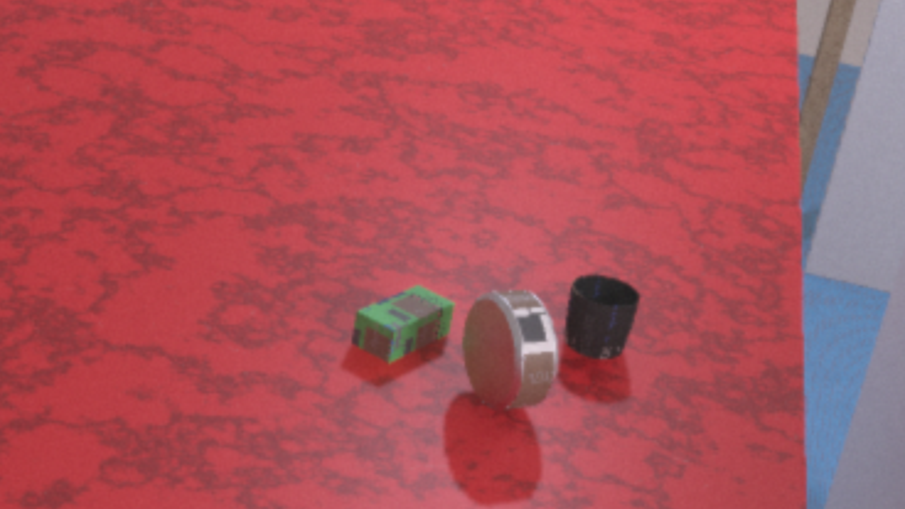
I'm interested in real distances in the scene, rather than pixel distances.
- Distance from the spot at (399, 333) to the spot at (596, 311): 16 centimetres
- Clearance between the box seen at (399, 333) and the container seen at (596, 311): 9 centimetres
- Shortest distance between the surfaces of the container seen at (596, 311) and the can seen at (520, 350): 8 centimetres
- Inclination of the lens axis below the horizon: 25 deg
